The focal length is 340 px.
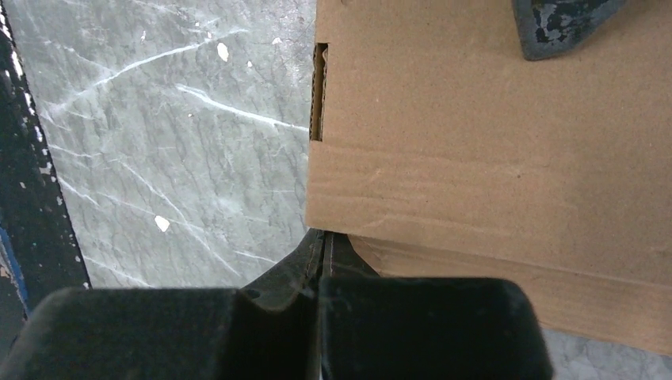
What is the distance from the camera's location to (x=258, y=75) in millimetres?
165

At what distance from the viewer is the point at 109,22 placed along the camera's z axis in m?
0.178

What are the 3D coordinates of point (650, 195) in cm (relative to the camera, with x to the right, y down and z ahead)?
(8.2, 0.2, 9.1)

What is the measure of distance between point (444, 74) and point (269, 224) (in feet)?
0.405

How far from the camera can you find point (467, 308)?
32 millimetres

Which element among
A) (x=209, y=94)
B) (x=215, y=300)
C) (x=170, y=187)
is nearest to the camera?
(x=215, y=300)

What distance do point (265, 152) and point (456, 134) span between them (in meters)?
0.104

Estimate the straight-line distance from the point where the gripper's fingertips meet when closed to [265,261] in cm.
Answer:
6.0

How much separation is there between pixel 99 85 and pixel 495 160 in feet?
0.682

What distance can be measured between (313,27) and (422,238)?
0.347 ft

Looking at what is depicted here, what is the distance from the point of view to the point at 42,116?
0.677ft

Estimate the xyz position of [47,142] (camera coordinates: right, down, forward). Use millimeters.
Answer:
(-182, -28, 210)

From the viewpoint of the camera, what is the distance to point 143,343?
0.098ft

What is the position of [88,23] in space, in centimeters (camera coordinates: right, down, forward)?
(-13.6, -8.8, 18.2)

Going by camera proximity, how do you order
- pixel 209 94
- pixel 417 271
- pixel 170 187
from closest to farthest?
1. pixel 417 271
2. pixel 209 94
3. pixel 170 187

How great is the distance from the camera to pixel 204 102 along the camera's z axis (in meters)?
0.176

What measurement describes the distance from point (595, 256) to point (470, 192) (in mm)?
40

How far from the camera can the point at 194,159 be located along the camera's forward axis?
0.611 ft

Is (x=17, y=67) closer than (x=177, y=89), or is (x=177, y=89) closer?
(x=177, y=89)

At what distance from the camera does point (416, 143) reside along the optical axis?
101mm

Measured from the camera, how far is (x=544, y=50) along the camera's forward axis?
0.282 feet

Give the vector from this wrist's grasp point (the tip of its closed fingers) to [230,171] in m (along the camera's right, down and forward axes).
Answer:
(-0.054, -0.028, 0.033)

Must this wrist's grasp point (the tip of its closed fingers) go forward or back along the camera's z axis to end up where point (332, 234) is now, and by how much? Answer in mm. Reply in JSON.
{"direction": "back", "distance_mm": 28}

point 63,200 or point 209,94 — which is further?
point 63,200

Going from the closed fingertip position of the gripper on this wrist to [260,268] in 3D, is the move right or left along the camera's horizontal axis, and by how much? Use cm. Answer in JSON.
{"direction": "left", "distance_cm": 4.0}

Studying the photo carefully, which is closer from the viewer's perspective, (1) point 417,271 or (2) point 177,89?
(1) point 417,271

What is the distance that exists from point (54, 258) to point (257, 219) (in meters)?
0.164
